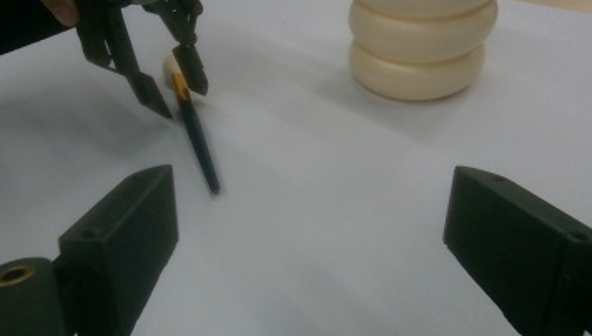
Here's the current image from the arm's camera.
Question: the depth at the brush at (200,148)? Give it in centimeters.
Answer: 25.4 centimeters

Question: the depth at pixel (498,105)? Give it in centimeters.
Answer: 26.8 centimeters

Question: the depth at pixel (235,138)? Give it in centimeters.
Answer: 26.9 centimeters

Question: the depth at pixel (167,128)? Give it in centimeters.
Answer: 28.4 centimeters

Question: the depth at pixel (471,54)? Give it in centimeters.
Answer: 25.8 centimeters

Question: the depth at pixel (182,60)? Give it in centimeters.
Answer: 28.3 centimeters

